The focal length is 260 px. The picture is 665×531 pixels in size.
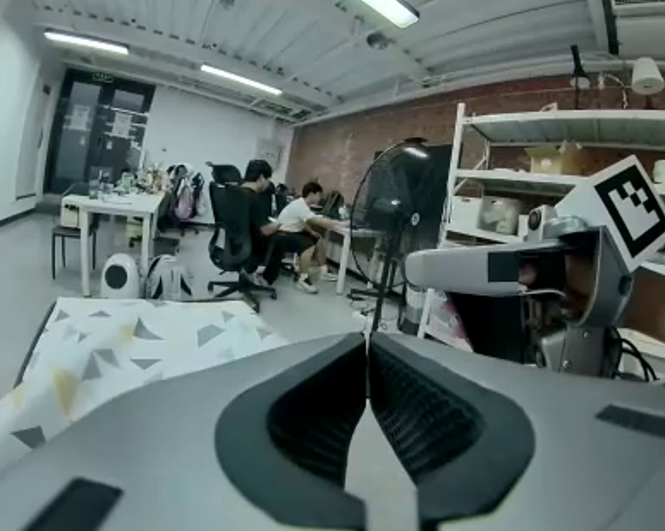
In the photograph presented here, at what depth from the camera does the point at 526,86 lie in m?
1.69

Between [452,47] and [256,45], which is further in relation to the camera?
[256,45]

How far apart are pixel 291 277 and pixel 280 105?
3.67 m

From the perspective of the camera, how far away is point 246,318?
87.6 cm

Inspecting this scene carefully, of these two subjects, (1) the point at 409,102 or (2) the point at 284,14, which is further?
(1) the point at 409,102

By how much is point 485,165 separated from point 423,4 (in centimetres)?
159.6

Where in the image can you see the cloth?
[121, 356]

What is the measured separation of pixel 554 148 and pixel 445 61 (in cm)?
198.4

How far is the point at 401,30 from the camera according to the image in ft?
6.22

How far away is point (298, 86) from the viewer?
147.81 inches

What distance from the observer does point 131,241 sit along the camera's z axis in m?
3.39

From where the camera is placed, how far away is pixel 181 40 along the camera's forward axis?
2609 millimetres

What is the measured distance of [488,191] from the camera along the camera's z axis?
2.15m

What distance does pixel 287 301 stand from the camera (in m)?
2.70

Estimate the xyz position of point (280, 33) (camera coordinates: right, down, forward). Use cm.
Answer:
(-71.1, -269.7, 233.5)

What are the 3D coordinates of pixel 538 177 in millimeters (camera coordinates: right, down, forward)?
(1321, -509, 1303)

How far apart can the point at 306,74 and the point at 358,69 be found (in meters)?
0.94

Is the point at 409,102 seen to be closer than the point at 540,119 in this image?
No
